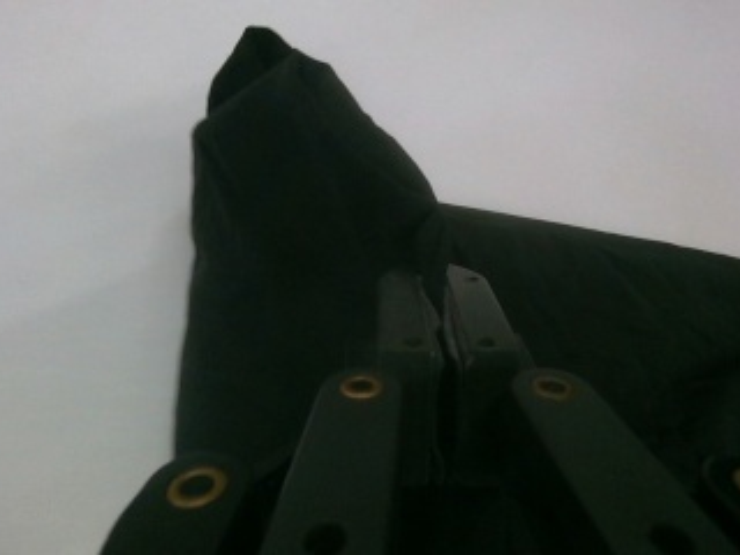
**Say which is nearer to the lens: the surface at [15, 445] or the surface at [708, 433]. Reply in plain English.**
The surface at [15, 445] is closest.

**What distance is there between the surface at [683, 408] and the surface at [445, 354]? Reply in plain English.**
That's roughly 6.7 in.

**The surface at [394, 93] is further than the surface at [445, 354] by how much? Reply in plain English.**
About 6.3 in.

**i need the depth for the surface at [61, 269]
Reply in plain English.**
Maybe 6.8 in.

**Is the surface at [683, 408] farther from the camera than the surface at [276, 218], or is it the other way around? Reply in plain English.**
It would be the surface at [683, 408].

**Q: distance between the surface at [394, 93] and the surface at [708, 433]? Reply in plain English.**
The distance is about 8.1 in.

